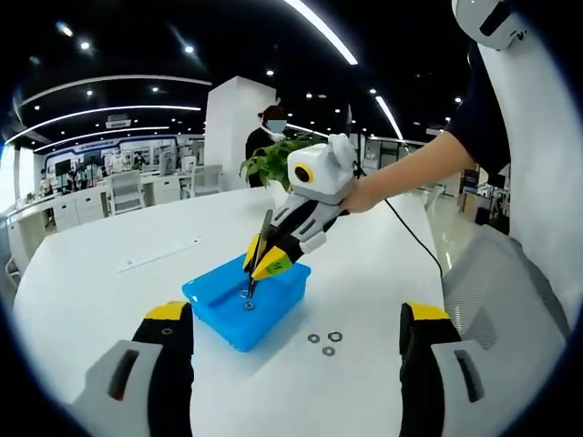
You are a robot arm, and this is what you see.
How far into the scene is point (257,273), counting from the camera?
The distance between the lens and point (257,273) is 0.210 m.

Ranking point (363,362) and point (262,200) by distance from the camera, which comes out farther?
Of point (363,362) and point (262,200), the one sitting further away is point (262,200).

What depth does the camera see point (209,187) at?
Point (209,187) has a depth from the camera of 2.563 m.

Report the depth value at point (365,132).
The distance from the camera to point (365,132) is 5.185 m.

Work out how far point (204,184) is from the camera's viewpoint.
In this image, the depth of point (204,184) is roughly 2.517 m.

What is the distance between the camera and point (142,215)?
The camera sees point (142,215) at a depth of 0.663 m.

